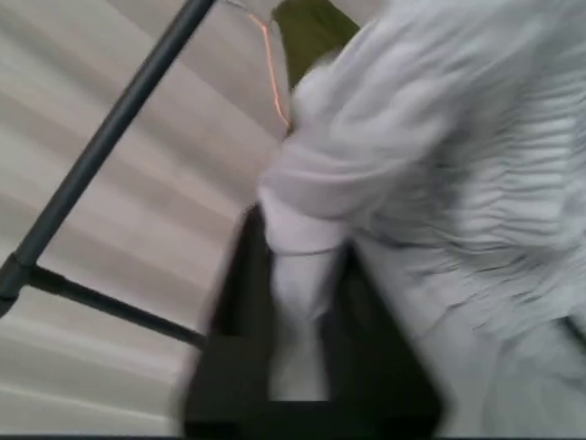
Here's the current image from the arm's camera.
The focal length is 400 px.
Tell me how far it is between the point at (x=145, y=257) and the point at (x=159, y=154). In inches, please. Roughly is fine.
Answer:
13in.
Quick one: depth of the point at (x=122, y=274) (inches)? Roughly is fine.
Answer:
45in.
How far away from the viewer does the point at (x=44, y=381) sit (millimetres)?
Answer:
1137mm.
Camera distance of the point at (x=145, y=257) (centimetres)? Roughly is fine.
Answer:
116cm.
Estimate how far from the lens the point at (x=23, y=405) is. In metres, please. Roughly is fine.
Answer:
1.12m.
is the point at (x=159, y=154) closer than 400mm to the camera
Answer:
No.
